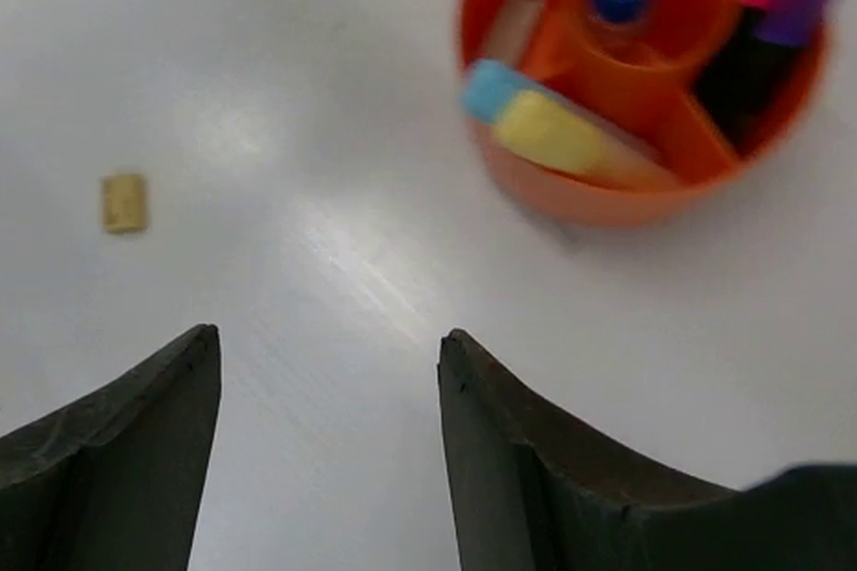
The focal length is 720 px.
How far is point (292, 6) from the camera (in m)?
0.43
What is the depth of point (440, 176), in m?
0.40
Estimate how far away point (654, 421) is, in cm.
35.6
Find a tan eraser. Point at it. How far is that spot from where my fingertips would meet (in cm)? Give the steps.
Where the fingertips would meet: at (326, 343), depth ≈ 14.9 cm
Tan eraser: at (125, 191), depth ≈ 41.5 cm
Forward = object depth − fingertip depth = 41.5 − 14.9 = 26.6 cm
Right of the fingertips ≈ -12.7 cm
Down from the fingertips ≈ -5.4 cm
Straight-line distance = √(forward² + right² + down²) = √(26.6² + (-12.7)² + (-5.4)²) = 30.0 cm
